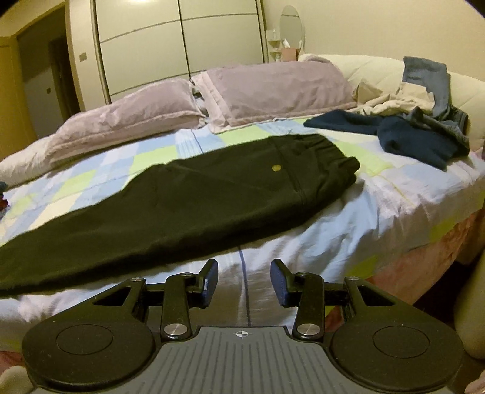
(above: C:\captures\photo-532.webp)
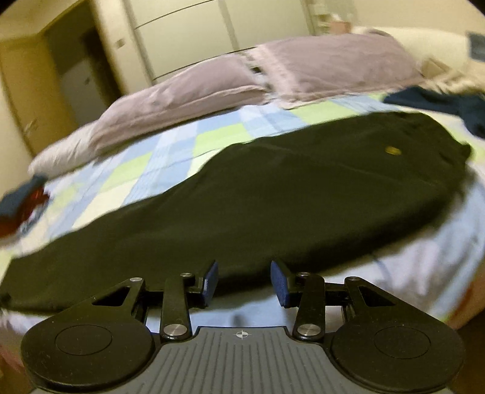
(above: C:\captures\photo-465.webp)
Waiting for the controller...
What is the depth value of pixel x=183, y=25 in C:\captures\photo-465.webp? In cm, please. About 167.1cm
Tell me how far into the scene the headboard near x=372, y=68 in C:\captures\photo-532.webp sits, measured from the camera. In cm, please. About 74.3cm
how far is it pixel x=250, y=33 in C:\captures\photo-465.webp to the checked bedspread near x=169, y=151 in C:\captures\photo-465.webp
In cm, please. About 190.9cm
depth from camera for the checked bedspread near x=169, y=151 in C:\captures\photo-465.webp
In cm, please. About 59.8cm
